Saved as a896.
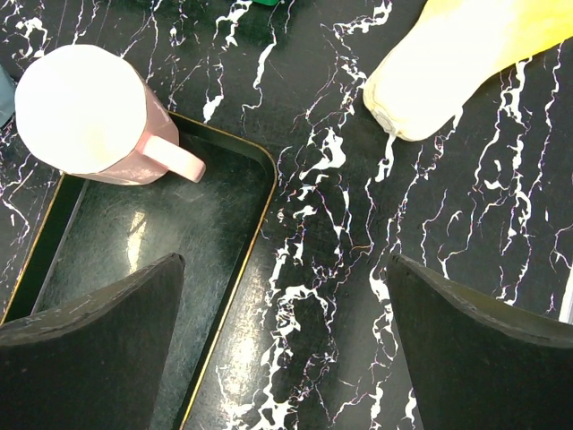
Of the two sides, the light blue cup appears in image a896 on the left.
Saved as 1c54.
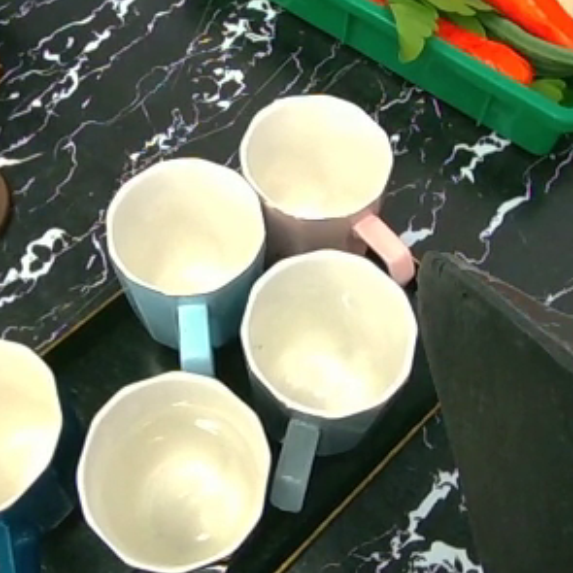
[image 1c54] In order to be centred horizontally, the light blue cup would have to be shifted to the right.
